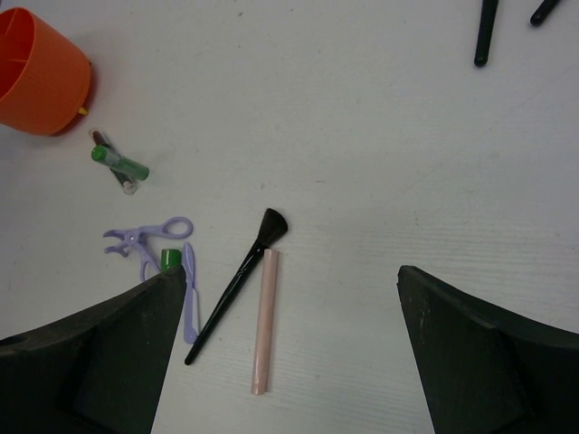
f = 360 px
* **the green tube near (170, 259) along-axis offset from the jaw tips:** 14 centimetres
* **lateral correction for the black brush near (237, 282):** Left
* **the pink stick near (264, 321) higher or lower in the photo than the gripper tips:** Lower
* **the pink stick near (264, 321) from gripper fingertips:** 19 centimetres
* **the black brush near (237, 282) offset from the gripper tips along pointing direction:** 10 centimetres
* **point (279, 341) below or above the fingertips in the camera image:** Below
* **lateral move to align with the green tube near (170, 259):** Left by 13 centimetres
